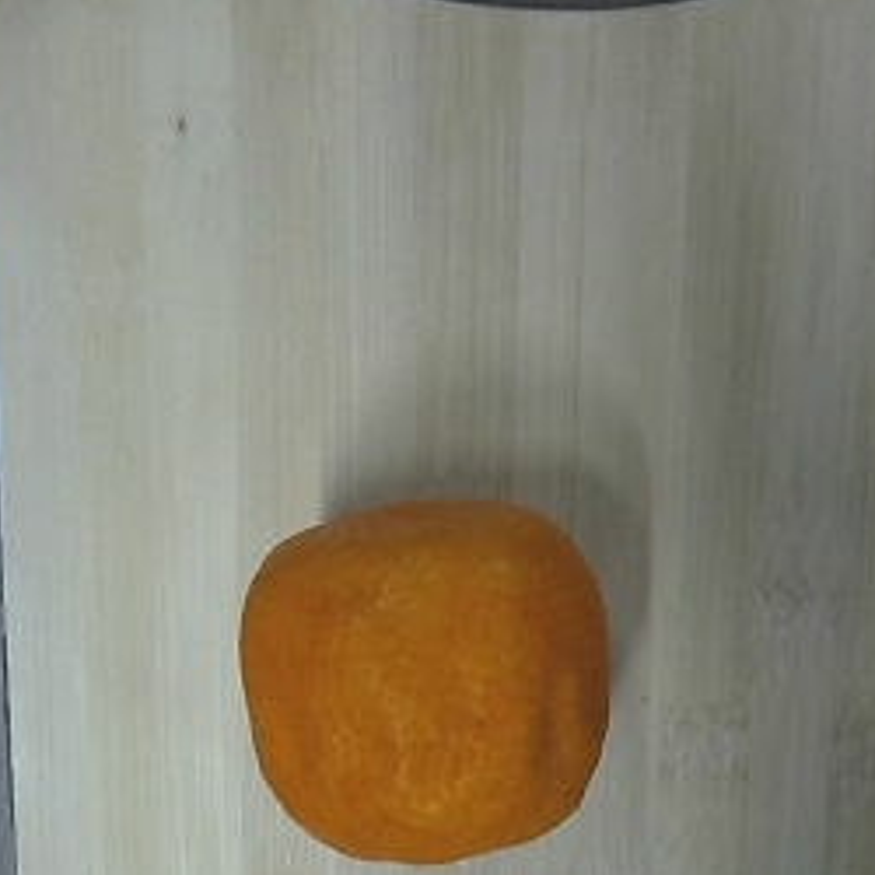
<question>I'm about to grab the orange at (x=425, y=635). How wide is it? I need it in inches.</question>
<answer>Roughly 2.8in</answer>
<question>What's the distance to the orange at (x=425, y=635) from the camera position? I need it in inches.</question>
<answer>Roughly 11.9in</answer>
